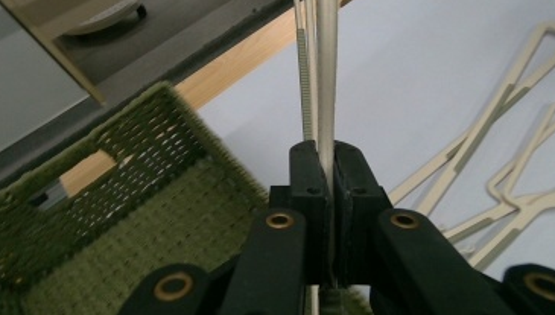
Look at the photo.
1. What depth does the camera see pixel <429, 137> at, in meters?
approximately 0.381 m
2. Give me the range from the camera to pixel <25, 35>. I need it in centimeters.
approximately 113.6 cm
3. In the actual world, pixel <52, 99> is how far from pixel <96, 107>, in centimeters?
approximately 16.9 cm
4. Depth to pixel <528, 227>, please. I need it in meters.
approximately 0.309 m
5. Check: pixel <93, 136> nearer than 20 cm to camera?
no
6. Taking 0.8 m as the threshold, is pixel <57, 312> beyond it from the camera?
no
